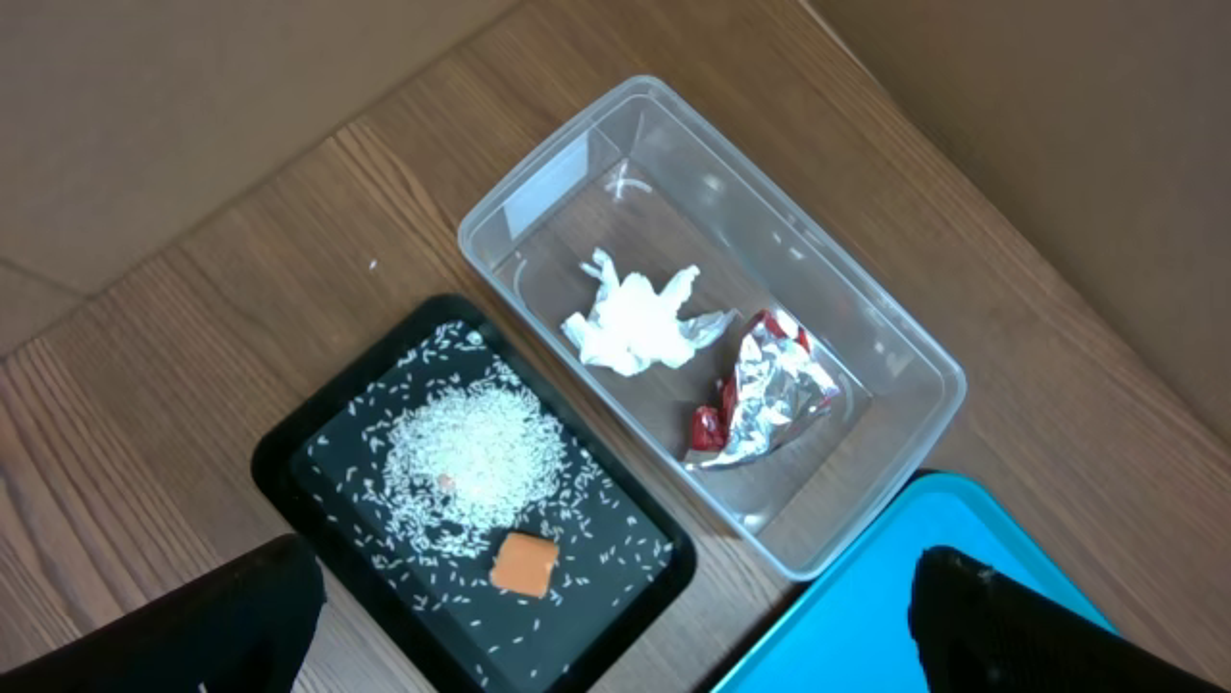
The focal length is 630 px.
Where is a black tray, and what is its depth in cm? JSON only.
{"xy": [304, 472], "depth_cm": 44.9}
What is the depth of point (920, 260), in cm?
54.0
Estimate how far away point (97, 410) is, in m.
0.44
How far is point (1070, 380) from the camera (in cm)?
53.3
